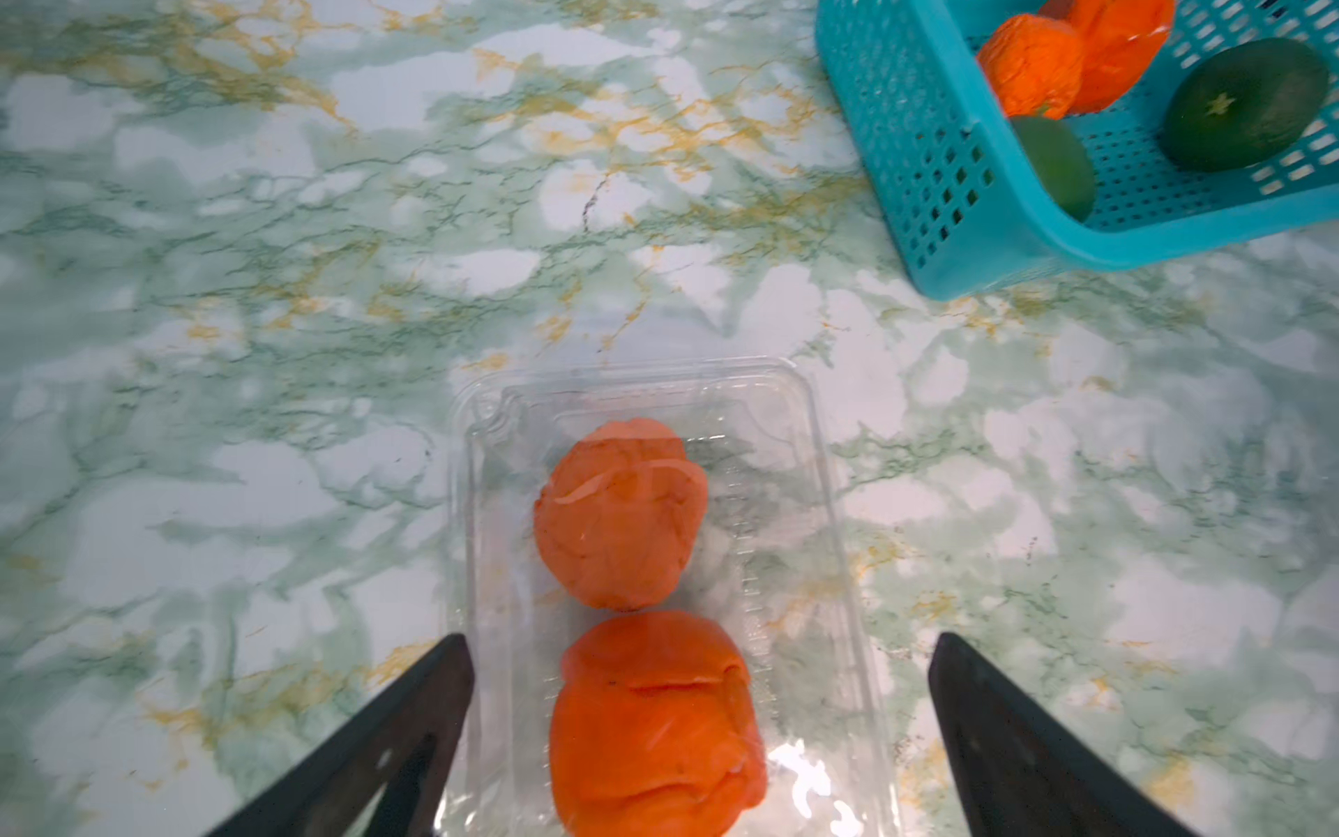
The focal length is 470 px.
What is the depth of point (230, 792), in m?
0.17
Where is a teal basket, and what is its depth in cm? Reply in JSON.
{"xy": [983, 234], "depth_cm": 20.7}
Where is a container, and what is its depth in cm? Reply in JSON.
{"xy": [764, 579], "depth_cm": 21.9}
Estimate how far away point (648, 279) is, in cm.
25.2
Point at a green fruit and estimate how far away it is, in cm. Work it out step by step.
Location: (1057, 155)
Edges: (1037, 117), (1087, 215)
Apparent size = √((1087 − 1037)² + (215 − 117)²) = 110 px
Physical size ≈ 5.3 cm
Depth = focal length × physical size ÷ apparent size = 470 × 5.3 ÷ 110 = 22.6 cm
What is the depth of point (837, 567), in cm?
22.6
